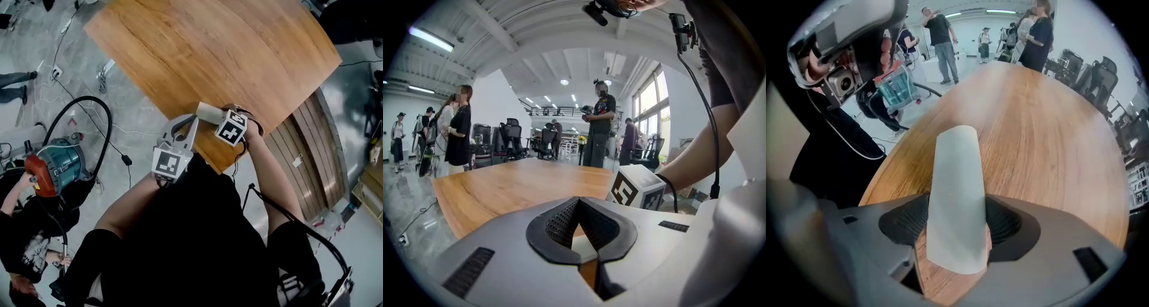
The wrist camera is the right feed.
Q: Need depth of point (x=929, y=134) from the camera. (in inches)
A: around 7 inches
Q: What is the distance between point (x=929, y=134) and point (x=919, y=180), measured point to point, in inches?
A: around 4 inches
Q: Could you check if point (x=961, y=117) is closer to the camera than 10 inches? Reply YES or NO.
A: YES
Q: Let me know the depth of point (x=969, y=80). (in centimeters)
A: around 28 centimeters
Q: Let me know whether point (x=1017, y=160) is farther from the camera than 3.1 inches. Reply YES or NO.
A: YES
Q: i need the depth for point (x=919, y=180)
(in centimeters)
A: around 13 centimeters
